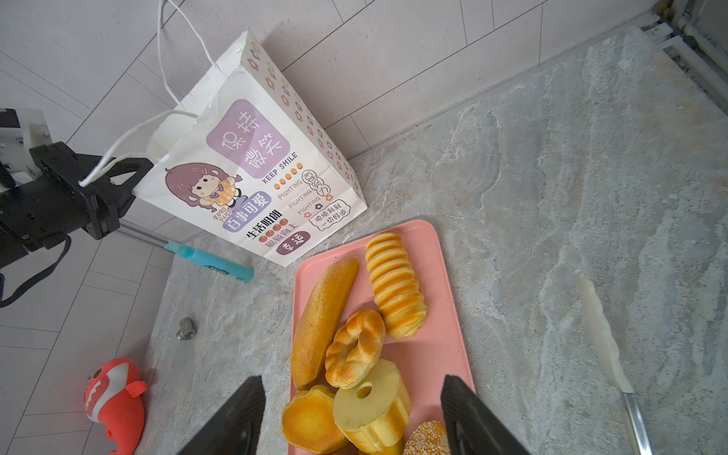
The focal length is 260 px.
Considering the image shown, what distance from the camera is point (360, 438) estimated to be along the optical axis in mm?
265

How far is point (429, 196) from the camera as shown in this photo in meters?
0.41

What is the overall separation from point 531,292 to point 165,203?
0.47m

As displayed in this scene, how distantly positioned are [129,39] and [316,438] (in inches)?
22.98

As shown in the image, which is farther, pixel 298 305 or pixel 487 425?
pixel 298 305

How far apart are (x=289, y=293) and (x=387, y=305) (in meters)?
0.23

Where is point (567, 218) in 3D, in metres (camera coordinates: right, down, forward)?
(0.259, -0.030, 0.305)

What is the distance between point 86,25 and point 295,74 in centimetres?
28.6

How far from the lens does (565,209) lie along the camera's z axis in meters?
0.31

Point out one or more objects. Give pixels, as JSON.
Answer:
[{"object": "bread", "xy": [355, 346]}, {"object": "knife", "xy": [603, 338]}]

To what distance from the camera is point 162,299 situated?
749mm

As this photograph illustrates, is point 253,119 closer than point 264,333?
Yes

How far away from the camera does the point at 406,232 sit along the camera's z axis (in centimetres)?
40.8

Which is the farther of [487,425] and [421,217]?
[421,217]

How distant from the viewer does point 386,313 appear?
13.34 inches

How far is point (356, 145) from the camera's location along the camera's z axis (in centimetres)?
54.7

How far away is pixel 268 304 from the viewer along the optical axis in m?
0.52

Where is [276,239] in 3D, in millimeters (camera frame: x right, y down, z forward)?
(-133, -10, 460)
